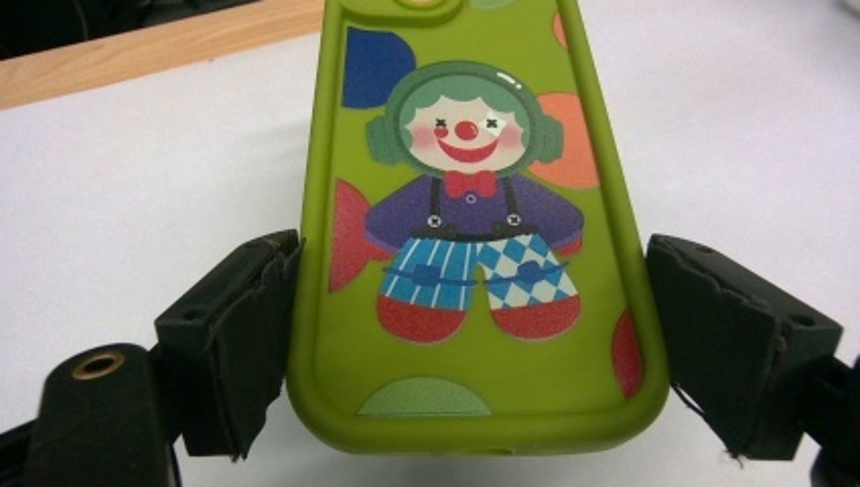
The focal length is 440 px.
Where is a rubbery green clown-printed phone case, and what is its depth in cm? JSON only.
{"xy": [475, 348], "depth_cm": 8.3}
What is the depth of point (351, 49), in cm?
11.3
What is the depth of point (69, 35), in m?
1.065
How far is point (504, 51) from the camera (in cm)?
11.5
